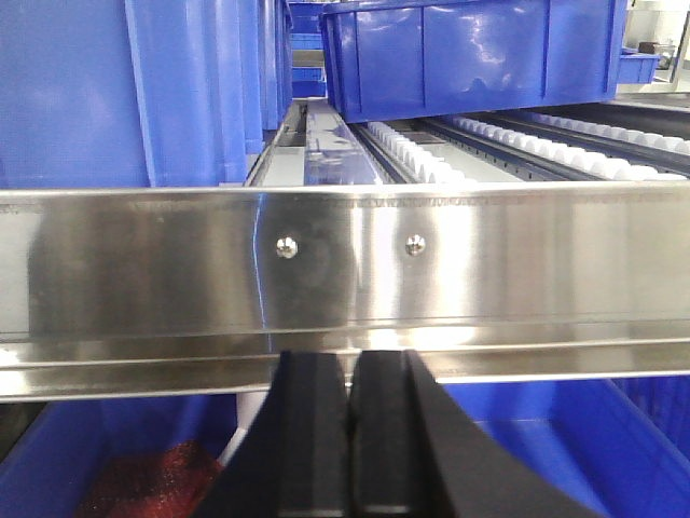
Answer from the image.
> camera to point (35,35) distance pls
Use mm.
approximately 225 mm
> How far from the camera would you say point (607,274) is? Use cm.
approximately 24.8 cm
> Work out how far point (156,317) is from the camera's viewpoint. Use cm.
approximately 24.0 cm
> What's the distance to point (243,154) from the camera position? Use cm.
approximately 28.5 cm
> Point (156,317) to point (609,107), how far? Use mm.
approximately 848 mm
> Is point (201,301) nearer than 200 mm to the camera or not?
nope
